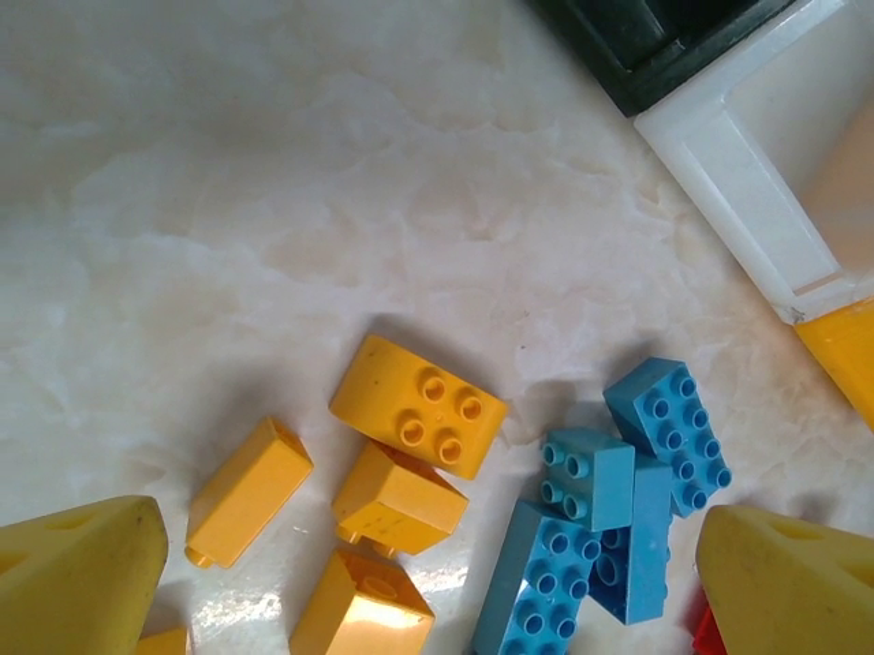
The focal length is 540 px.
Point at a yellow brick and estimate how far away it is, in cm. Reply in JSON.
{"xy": [365, 607], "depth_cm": 17.0}
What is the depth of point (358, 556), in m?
0.199
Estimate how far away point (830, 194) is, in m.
0.254
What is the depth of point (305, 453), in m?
0.170
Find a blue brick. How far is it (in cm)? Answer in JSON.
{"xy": [538, 587], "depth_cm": 20.7}
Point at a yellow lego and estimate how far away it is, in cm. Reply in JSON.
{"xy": [407, 403], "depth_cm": 18.3}
